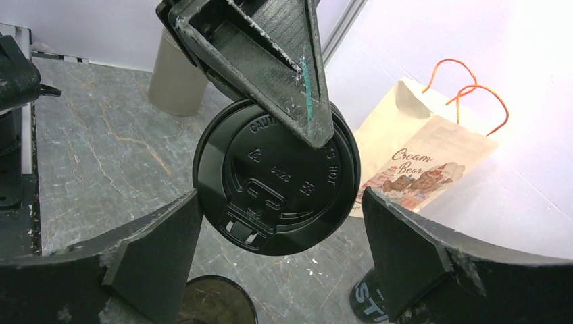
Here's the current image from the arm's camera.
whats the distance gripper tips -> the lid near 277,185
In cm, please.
0.7

